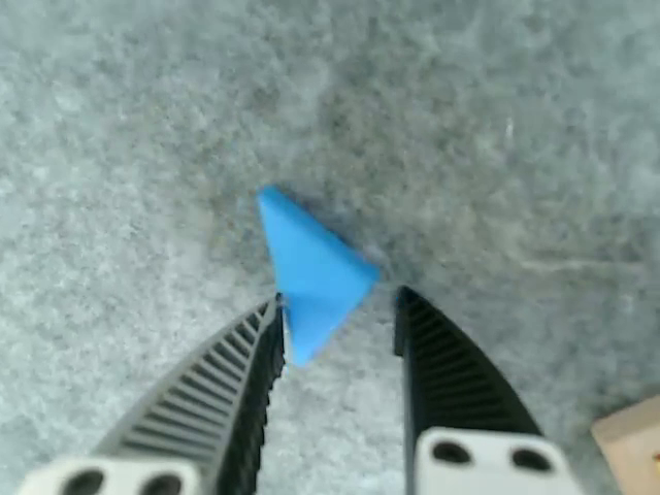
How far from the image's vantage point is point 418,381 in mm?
94

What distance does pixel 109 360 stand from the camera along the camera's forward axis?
139 millimetres

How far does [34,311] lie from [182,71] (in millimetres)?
81

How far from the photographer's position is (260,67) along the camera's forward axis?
0.361ft

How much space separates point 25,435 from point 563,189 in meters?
0.175

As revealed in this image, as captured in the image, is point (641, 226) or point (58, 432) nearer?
point (641, 226)

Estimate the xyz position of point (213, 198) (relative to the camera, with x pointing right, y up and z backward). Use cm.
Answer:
(-3.0, 1.4, -12.2)

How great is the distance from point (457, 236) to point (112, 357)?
4.11 inches

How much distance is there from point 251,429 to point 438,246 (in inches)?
2.46

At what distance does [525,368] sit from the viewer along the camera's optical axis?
12.7 centimetres

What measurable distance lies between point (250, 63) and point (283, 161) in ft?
0.078

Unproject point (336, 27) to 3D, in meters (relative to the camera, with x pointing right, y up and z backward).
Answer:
(0.002, 0.050, -0.105)

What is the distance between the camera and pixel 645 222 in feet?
0.369

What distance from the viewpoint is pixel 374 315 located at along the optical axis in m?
0.127

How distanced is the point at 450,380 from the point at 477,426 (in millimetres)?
13

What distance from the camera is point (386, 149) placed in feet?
0.369

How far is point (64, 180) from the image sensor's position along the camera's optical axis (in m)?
0.122

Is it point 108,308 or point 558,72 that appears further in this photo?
point 108,308

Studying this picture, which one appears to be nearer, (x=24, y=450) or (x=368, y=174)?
(x=368, y=174)

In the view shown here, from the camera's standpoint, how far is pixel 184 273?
0.128 m

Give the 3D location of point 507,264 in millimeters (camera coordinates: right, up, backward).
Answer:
(46, -4, -119)
